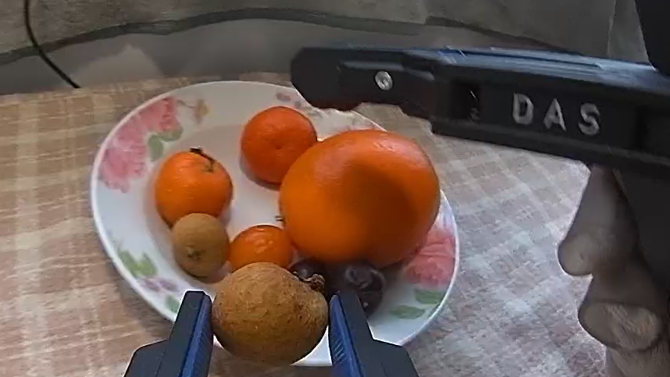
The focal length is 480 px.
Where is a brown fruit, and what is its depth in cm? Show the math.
Position in the image: (265, 316)
Edges: (217, 292), (320, 338)
Size in pixels = sqrt((320 - 217)^2 + (338 - 292)^2) = 113 px
Real size ≈ 2.8 cm
Distance = focal length * real size / size in pixels = 480 * 2.8 / 113 = 11.9 cm
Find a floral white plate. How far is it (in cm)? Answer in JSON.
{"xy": [208, 115], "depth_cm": 26.9}
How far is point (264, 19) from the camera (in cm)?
36.5
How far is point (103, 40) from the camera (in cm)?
31.9
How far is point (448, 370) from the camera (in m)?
0.204
